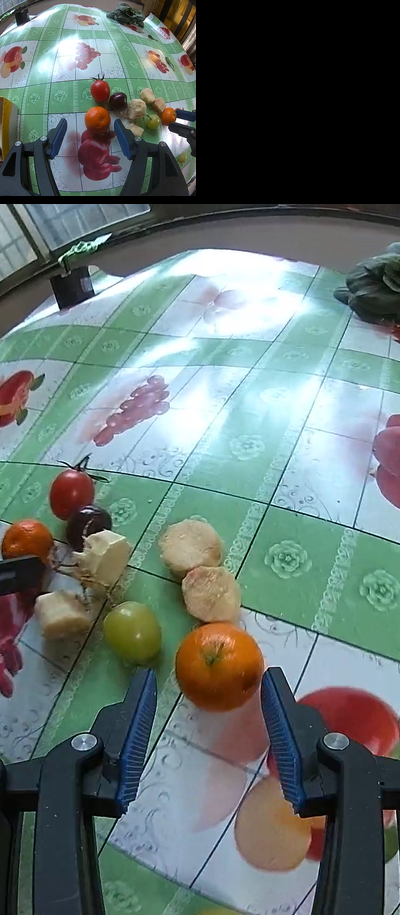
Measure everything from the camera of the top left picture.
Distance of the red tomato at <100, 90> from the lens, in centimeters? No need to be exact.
13 centimeters.

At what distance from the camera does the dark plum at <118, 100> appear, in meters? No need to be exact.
0.13 meters.

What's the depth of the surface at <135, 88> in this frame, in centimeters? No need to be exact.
17 centimeters.

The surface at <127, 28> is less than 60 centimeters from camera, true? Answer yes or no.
Yes.

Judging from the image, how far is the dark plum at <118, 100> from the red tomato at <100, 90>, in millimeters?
30 millimeters.

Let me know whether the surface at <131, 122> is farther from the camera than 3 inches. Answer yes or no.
Yes.

